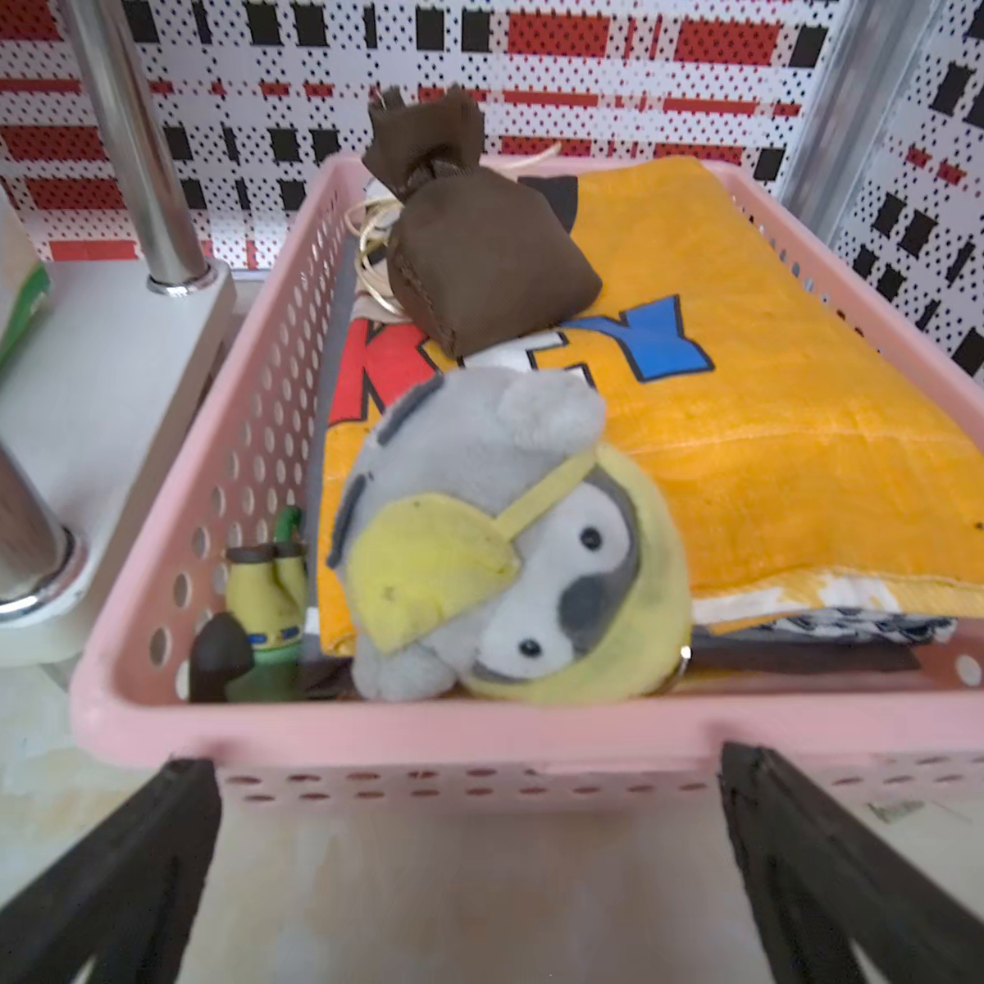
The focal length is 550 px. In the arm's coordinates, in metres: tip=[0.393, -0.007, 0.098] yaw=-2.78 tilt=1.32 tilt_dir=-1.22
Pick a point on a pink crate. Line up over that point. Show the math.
Pink crate: pixel (525, 735)
Spot straight below the gripper: (459, 933)
Offset right in the picture ≈ 0.011 m
Offset up in the picture ≈ 0.013 m
Picture right, in the arm's axes = (cos(yaw), sin(yaw)) = (cos(-2.78), sin(-2.78)) = (-0.935, -0.354)
Picture up, in the arm's axes = (-sin(yaw), cos(yaw)) = (0.354, -0.935)
Move = offset right * picture right + offset up * picture up = 0.011 * (-0.935, -0.354) + 0.013 * (0.354, -0.935) = (-0.006, -0.016) m
Goal = tip + move = (0.393, -0.007) + (-0.006, -0.016) = (0.387, -0.023) m
Distance to move = sqrt((-0.006)^2 + (-0.016)^2) = 0.017 m
Lined up before moving (within 0.02 m)? 0.017 < 0.02, so yes
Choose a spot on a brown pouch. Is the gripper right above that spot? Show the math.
Brown pouch: pixel (484, 255)
Spot straight below the gripper: (459, 933)
Offset right in the picture ≈ 0.005 m
Offset up in the picture ≈ 0.170 m
Picture right, in the arm's axes = (cos(yaw), sin(yaw)) = (cos(-2.78), sin(-2.78)) = (-0.935, -0.354)
Picture up, in the arm's axes = (-sin(yaw), cos(yaw)) = (0.354, -0.935)
Move = offset right * picture right + offset up * picture up = 0.005 * (-0.935, -0.354) + 0.170 * (0.354, -0.935) = (0.056, -0.161) m
Goal = tip + move = (0.393, -0.007) + (0.056, -0.161) = (0.449, -0.168) m
Distance to move = sqrt(0.056^2 + (-0.161)^2) = 0.170 m
Lined up (within 0.02 m)? 0.170 >= 0.02, so no
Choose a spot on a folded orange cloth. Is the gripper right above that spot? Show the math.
Folded orange cloth: pixel (781, 408)
Spot straight below the gripper: (459, 933)
Offset right in the picture ≈ 0.101 m
Offset up in the picture ≈ 0.112 m
Picture right, in the arm's axes = (cos(yaw), sin(yaw)) = (cos(-2.78), sin(-2.78)) = (-0.935, -0.354)
Picture up, in the arm's axes = (-sin(yaw), cos(yaw)) = (0.354, -0.935)
Move = offset right * picture right + offset up * picture up = 0.101 * (-0.935, -0.354) + 0.112 * (0.354, -0.935) = (-0.055, -0.140) m
Goal = tip + move = (0.393, -0.007) + (-0.055, -0.140) = (0.338, -0.147) m
Distance to move = sqrt((-0.055)^2 + (-0.140)^2) = 0.150 m
Lined up (within 0.02 m)? 0.150 >= 0.02, so no
